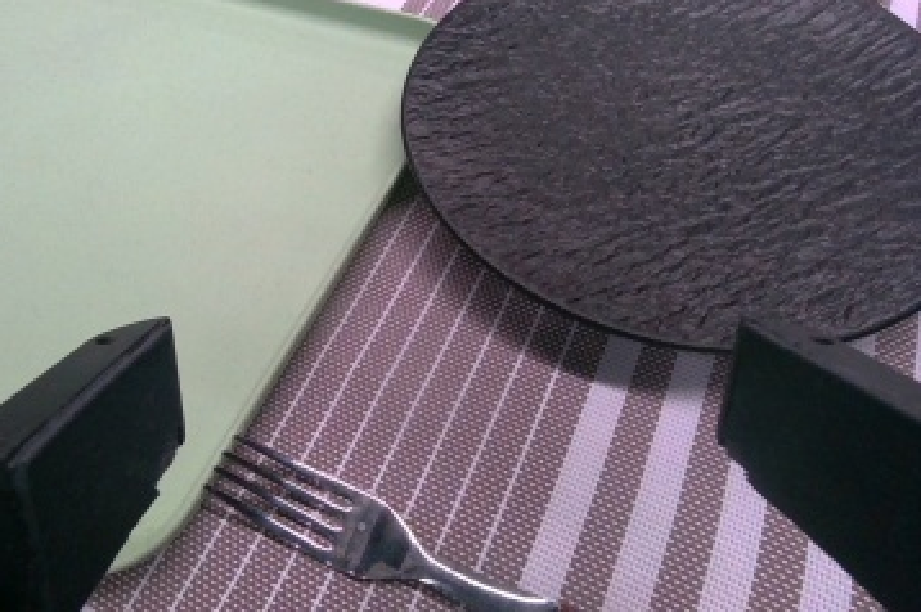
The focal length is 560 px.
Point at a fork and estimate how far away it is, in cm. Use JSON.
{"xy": [364, 543], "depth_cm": 16.7}
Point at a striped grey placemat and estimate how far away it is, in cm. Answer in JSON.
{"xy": [518, 425], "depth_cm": 18.2}
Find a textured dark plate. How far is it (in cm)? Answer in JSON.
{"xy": [675, 147], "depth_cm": 21.6}
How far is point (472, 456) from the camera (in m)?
0.179
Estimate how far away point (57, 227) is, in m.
0.241
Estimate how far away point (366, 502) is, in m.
0.173
